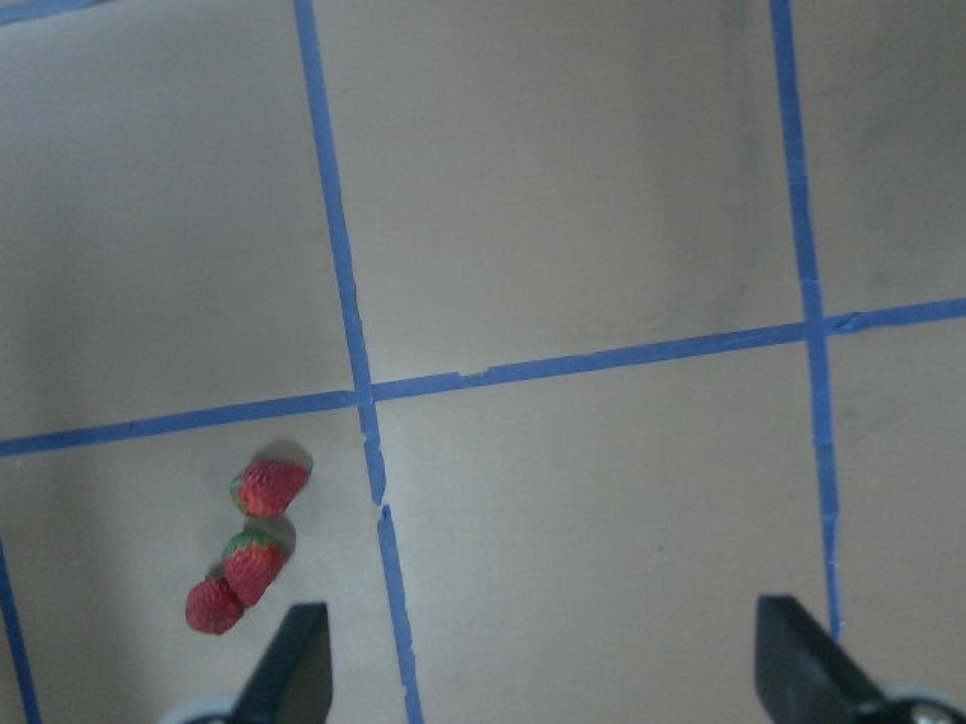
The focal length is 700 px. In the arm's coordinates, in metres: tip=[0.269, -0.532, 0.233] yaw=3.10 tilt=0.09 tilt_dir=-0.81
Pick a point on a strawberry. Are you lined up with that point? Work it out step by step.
Strawberry: at (263, 490)
Where the gripper would land: (538, 451)
Gap right in the picture ~ -0.145 m
Gap up in the picture ~ -0.014 m
Picture right, in the arm's axes = (cos(yaw), sin(yaw)) = (cos(3.10), sin(3.10)) = (-0.999, 0.042)
Picture up, in the arm's axes = (-sin(yaw), cos(yaw)) = (-0.042, -0.999)
Move = gap right * picture right + gap up * picture up = -0.145 * (-0.999, 0.042) + (-0.014) * (-0.042, -0.999) = (0.145, 0.008) m
Target = tip + move = (0.269, -0.532) + (0.145, 0.008) = (0.414, -0.524) m
Distance to move = sqrt(0.145**2 + 0.008**2) = 0.145 m
Lined up (within 0.02 m)? 0.145 >= 0.02, so no
